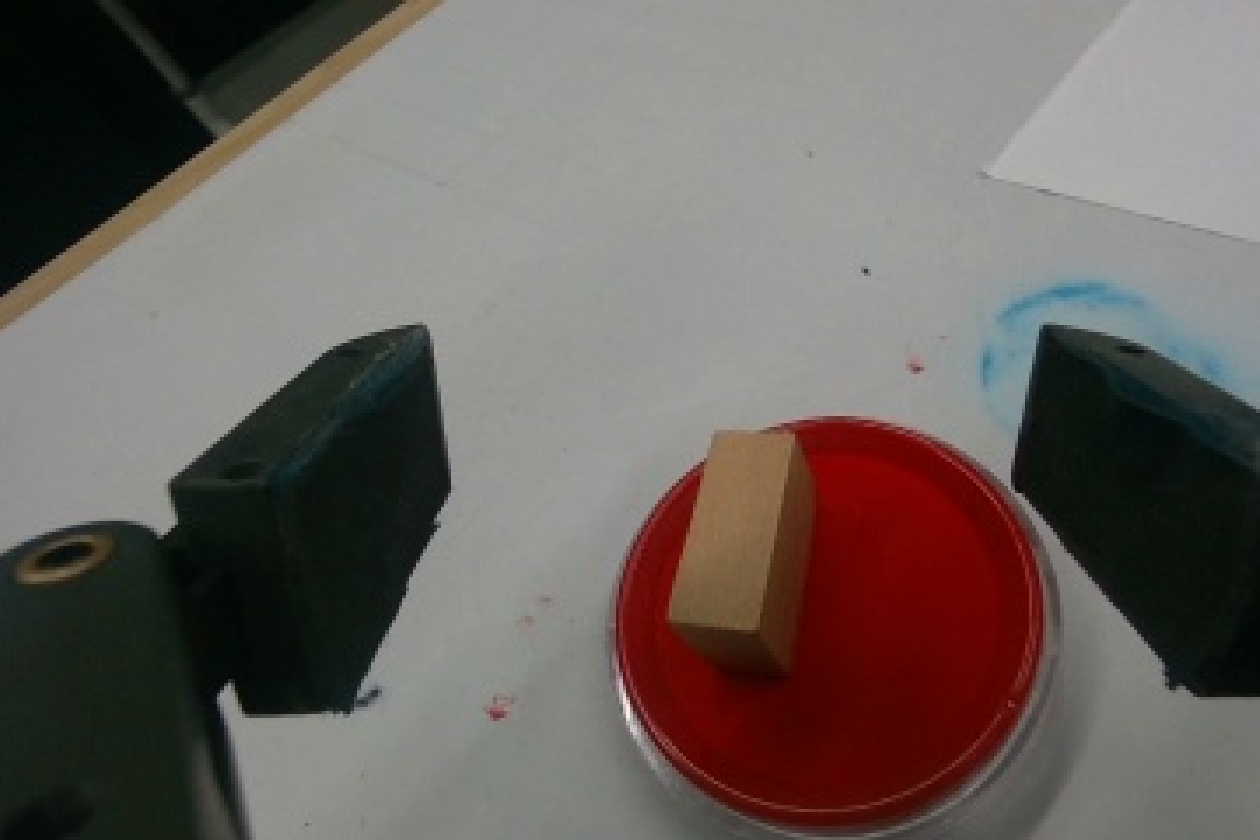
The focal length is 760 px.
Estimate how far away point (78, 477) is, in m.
0.249
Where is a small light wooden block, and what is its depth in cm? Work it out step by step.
Pixel: (740, 568)
Endpoints: (726, 666), (759, 434)
Span in the image = sqrt((759 - 726)^2 + (666 - 434)^2) = 234 px
Real span: about 3.9 cm
Depth = focal length * real span / span in the image = 760 * 3.9 / 234 = 12.7 cm
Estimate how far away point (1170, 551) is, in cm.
7.9
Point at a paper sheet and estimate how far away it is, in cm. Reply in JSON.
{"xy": [1237, 120], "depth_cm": 19.0}
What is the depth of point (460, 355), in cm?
22.7
